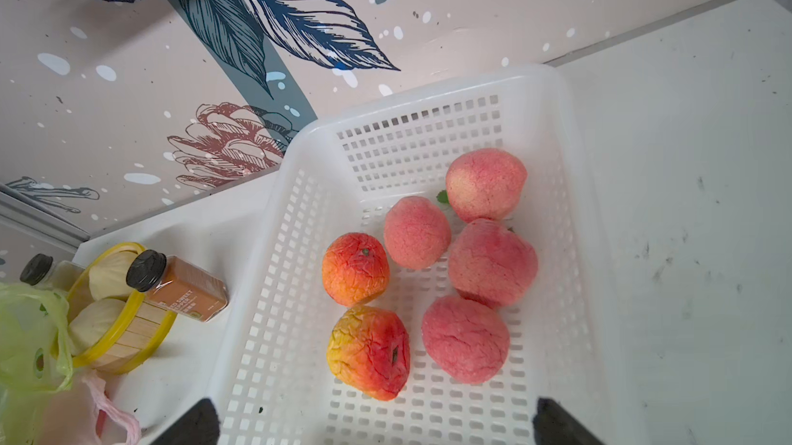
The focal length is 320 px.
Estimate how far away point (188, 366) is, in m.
0.401
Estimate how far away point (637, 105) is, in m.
0.323
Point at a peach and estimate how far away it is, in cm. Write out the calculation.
Position in the image: (369, 340)
Edges: (330, 340), (409, 362)
Apparent size = √((409 − 330)² + (362 − 340)²) = 82 px
Physical size ≈ 6.9 cm
Distance = focal length × physical size ÷ apparent size = 320 × 6.9 ÷ 82 = 26.9 cm
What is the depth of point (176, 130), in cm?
52.7
